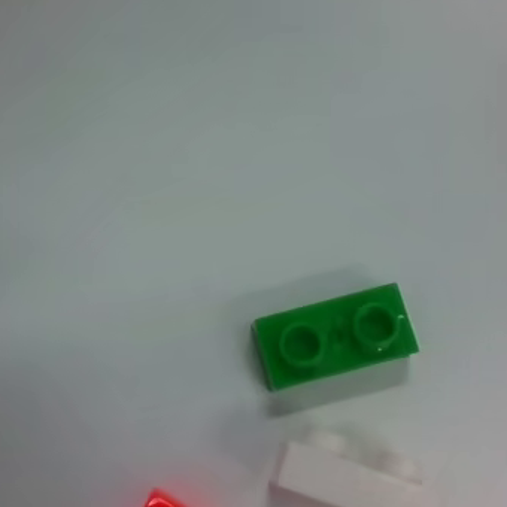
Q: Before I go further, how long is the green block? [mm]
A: 32 mm
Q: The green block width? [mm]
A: 15 mm
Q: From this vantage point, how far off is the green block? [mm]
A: 192 mm
